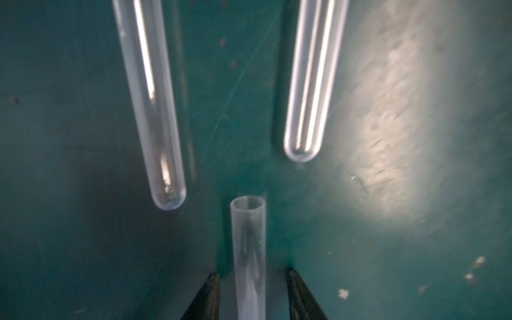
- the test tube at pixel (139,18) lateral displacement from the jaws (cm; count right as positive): -4.1
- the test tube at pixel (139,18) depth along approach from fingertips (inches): 0.8
